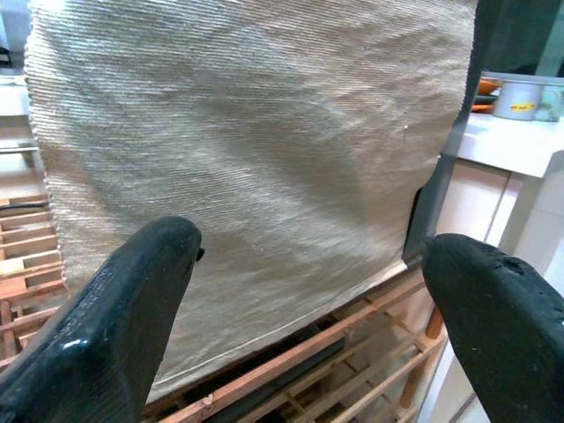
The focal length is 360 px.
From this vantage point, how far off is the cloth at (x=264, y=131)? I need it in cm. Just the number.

22.1

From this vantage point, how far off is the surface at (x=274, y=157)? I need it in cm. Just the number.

23.4

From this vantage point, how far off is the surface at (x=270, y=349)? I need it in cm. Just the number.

32.7

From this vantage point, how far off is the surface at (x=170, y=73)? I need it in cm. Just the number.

17.6

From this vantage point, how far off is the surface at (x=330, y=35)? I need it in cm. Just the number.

22.0

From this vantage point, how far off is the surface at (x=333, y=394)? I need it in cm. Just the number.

50.3

